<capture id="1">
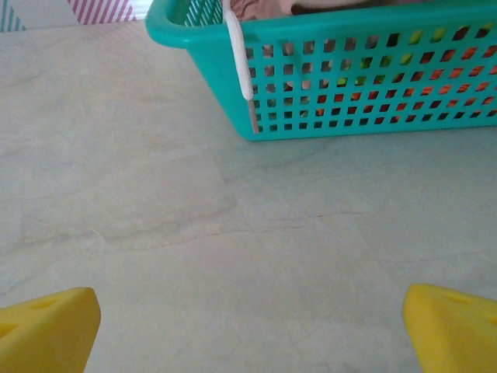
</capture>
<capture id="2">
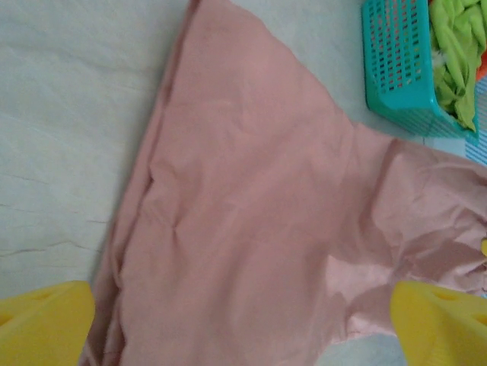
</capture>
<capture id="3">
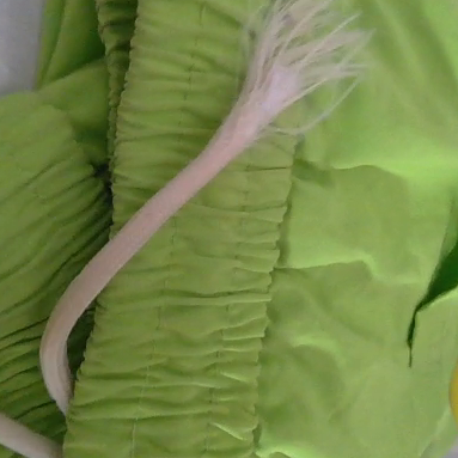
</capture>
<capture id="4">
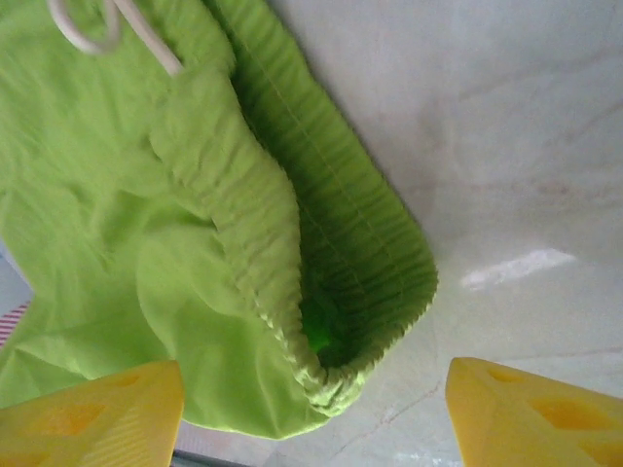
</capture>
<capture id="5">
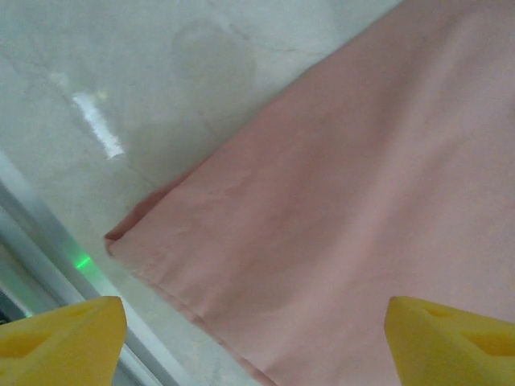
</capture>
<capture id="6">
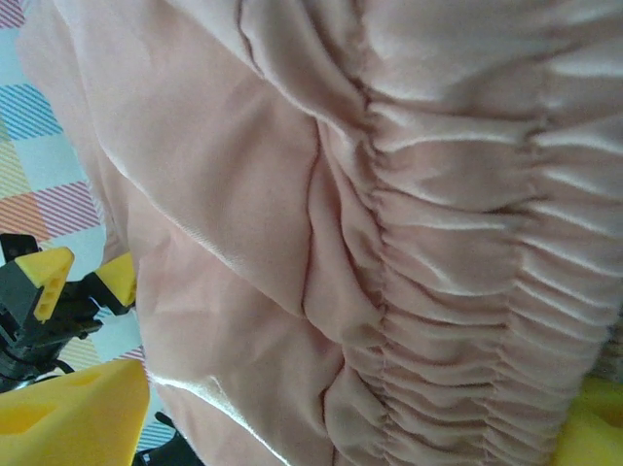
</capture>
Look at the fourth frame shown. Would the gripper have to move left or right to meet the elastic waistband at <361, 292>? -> right
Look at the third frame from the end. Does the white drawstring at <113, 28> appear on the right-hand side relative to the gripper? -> no
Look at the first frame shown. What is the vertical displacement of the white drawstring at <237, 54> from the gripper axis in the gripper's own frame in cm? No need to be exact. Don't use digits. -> up by seven centimetres
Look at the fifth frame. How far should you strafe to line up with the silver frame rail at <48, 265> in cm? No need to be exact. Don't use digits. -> left by nine centimetres
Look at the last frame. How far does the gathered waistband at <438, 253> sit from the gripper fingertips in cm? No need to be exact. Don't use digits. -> five centimetres
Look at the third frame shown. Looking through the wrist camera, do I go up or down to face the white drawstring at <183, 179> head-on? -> up
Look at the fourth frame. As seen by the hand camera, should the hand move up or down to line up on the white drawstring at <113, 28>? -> up
